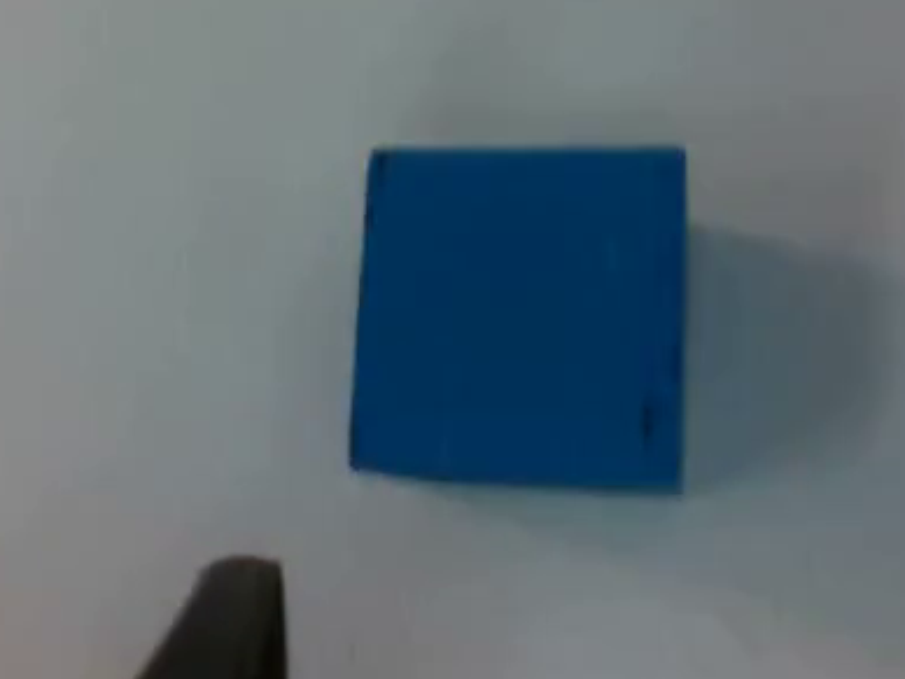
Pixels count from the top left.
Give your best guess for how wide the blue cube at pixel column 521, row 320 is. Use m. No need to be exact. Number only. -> 0.05
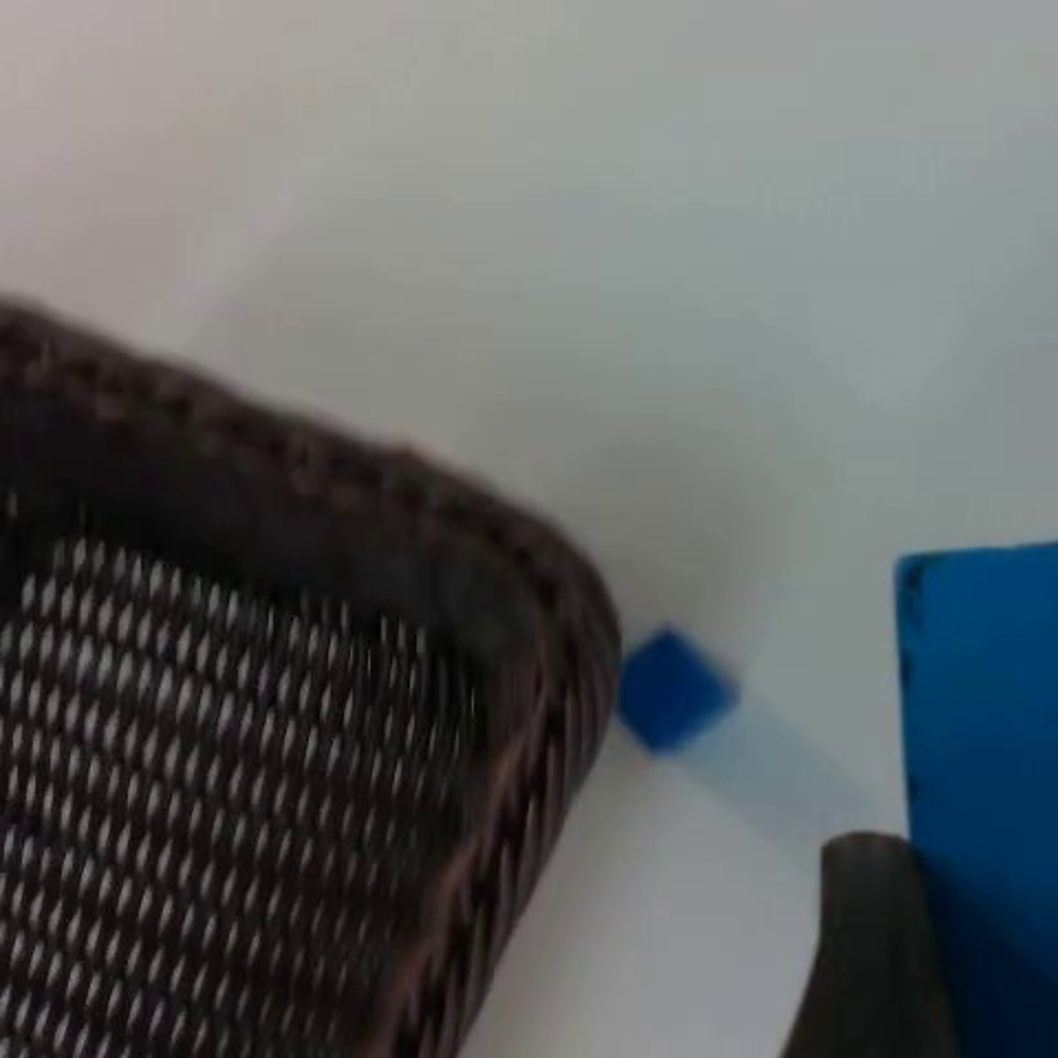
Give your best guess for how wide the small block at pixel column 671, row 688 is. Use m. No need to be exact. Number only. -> 0.03
